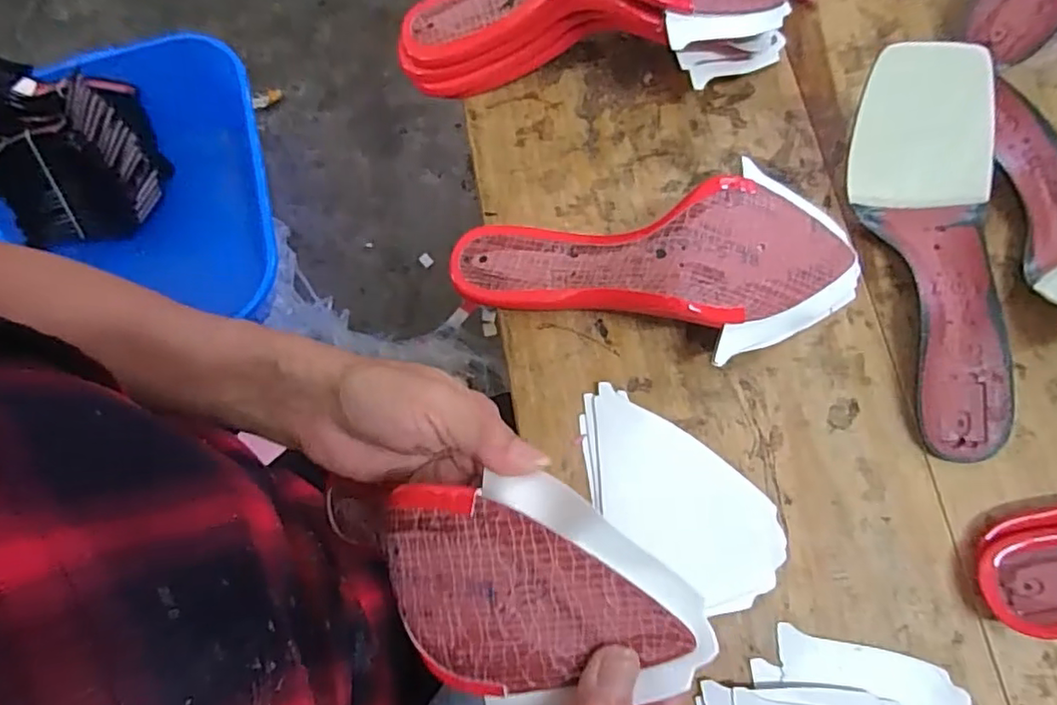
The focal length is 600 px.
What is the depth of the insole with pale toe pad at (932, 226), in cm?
37.0
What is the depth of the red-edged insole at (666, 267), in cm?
36.3
